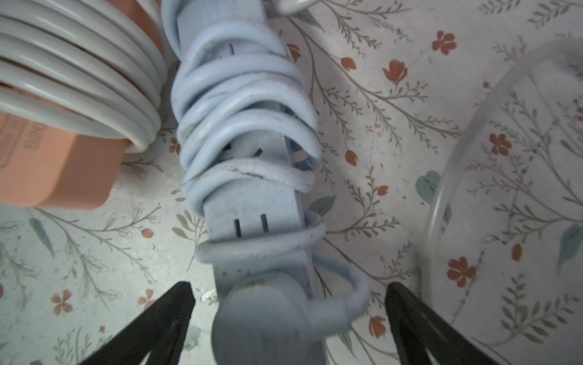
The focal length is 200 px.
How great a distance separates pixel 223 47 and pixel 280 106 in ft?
0.124

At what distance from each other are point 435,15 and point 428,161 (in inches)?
3.93

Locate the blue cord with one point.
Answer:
[243,104]

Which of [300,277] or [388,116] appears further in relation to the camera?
[388,116]

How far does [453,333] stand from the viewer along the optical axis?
65 mm

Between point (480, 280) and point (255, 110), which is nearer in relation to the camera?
point (255, 110)

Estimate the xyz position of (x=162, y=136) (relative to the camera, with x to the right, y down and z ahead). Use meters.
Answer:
(-0.086, -0.027, 0.139)

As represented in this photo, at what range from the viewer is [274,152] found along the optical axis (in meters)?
0.086

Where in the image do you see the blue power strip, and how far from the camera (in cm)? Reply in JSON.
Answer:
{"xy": [255, 203], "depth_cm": 8.2}

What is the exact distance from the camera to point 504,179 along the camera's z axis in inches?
5.20

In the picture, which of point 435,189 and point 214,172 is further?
point 435,189

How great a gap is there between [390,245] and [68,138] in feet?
0.567

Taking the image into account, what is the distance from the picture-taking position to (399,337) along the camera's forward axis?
0.086m

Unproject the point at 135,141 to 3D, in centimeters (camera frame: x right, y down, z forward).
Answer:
(-8.2, -1.8, 10.8)

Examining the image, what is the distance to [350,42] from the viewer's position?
0.144 meters

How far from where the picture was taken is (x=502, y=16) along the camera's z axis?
145 mm

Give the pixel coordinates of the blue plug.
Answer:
(261, 315)

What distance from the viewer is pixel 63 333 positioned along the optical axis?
4.95 inches

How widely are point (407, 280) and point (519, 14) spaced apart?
0.192 metres

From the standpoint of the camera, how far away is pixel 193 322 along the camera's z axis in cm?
12.5
